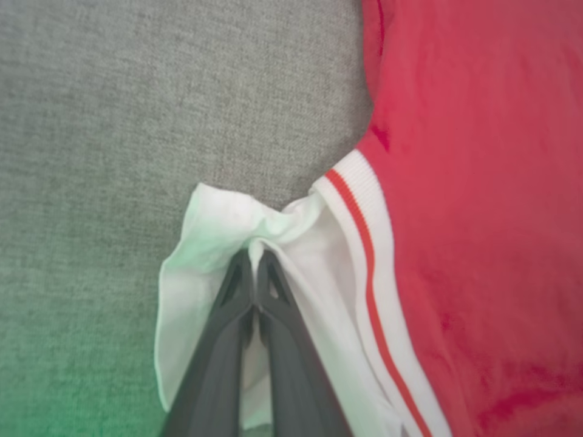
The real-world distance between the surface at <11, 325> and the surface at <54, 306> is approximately 0.012 metres.
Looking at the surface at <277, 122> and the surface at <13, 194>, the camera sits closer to the surface at <13, 194>.
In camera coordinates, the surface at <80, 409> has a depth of 0.080 metres.
